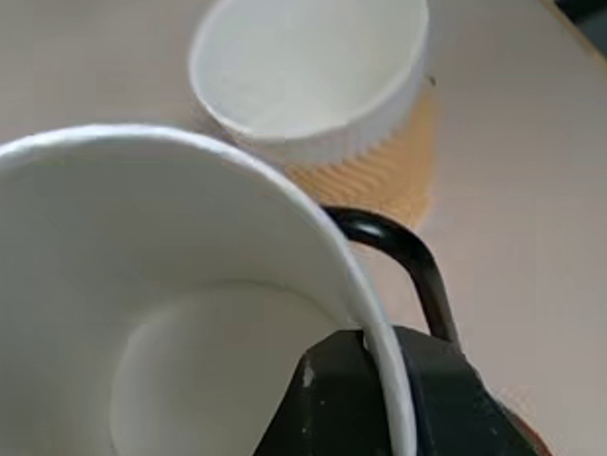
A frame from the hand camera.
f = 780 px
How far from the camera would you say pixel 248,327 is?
13.1 cm

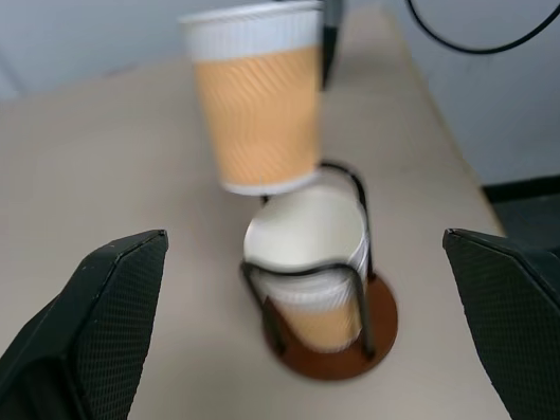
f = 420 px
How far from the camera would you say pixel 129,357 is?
7.5 cm

